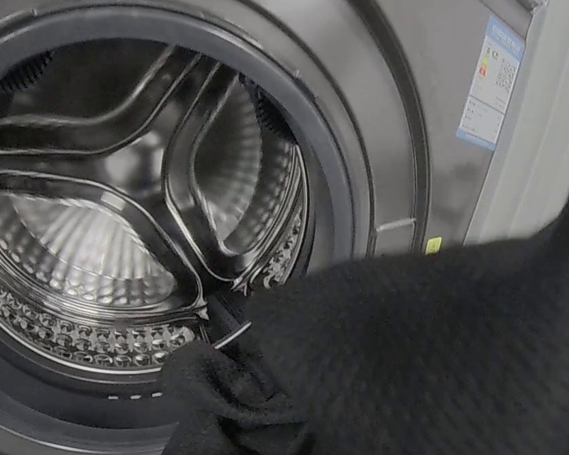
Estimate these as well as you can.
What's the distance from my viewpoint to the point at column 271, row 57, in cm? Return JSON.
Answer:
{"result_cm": 20.1}
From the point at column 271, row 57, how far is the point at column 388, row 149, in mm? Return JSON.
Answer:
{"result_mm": 116}
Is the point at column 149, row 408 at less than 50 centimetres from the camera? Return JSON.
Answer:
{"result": true}
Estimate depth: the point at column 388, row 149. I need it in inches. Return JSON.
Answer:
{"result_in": 10.3}
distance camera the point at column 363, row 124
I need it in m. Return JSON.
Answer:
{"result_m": 0.246}
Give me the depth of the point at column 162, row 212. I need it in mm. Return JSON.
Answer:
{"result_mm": 511}
